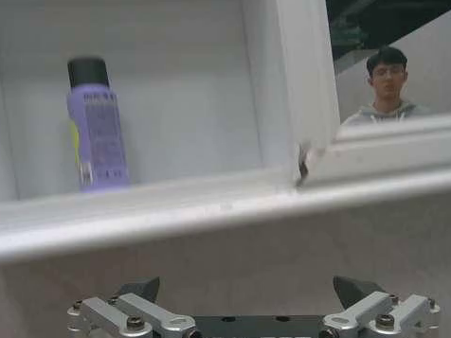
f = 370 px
**The white cabinet from the black cap, distance? I need it in centimetres. Digits only.**
13.4

**Width across the black cap, please. I need it in centimetres. Digits only.**
3.2

